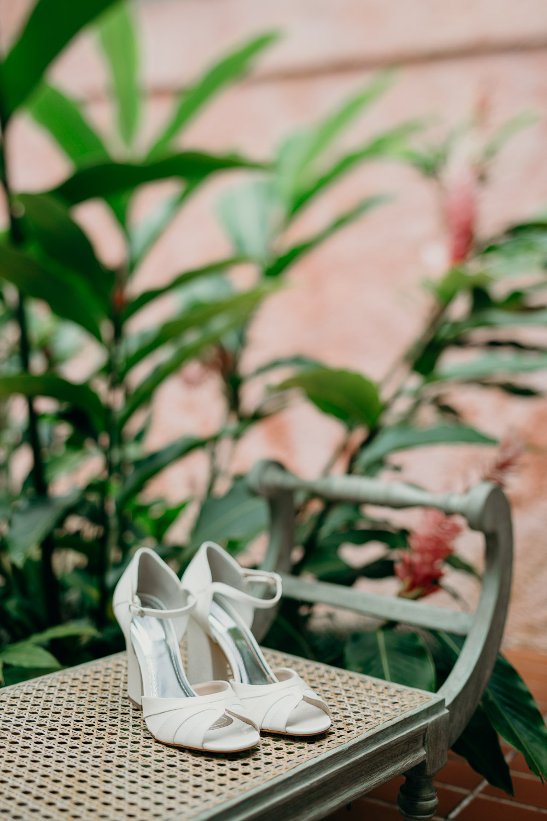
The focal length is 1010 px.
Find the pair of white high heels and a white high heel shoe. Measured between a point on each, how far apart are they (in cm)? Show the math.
Pair of white high heels: at (208, 655), depth: about 100.3 cm
White high heel shoe: at (163, 666), depth: about 94.0 cm
Difference in the image plane: about 3.8 cm
Depth difference = 100.3 - 94.0 = 6.3 cm
Total distance = sqrt(difference in the image plane^2 + depth difference^2) = sqrt(3.8^2 + 6.3^2) = 7.4 cm
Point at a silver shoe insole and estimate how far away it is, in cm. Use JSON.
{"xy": [163, 657], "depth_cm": 94.8}
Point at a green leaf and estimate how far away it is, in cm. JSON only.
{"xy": [144, 174], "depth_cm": 109.5}
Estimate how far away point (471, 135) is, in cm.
135.1
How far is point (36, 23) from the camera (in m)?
1.037
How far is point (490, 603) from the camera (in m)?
0.995
